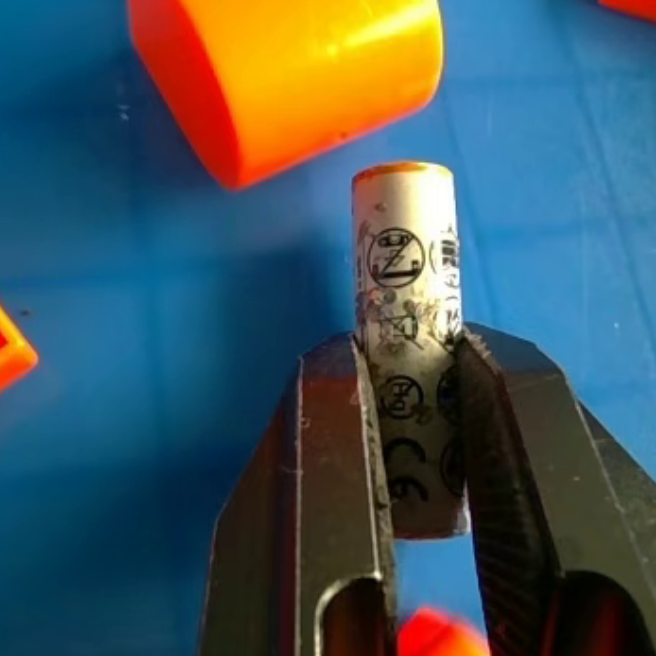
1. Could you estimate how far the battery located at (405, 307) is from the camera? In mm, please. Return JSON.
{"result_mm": 93}
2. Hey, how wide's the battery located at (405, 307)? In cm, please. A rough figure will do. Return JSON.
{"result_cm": 1}
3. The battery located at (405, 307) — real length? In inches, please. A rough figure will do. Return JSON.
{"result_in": 2}
